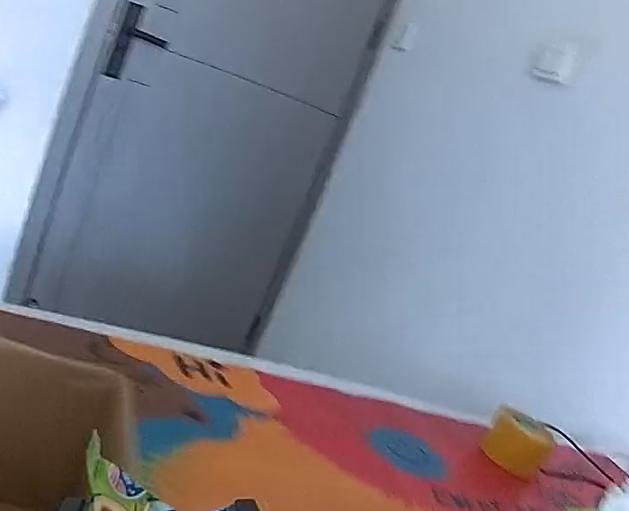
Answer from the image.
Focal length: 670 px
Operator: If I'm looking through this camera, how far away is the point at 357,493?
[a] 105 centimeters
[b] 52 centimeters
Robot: b
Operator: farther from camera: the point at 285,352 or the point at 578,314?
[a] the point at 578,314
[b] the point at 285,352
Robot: b
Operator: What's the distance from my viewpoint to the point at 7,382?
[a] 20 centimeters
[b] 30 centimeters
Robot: b
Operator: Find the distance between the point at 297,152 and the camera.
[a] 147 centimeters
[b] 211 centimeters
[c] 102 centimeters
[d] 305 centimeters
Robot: b
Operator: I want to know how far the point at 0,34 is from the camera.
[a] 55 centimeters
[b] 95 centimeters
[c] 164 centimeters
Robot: c
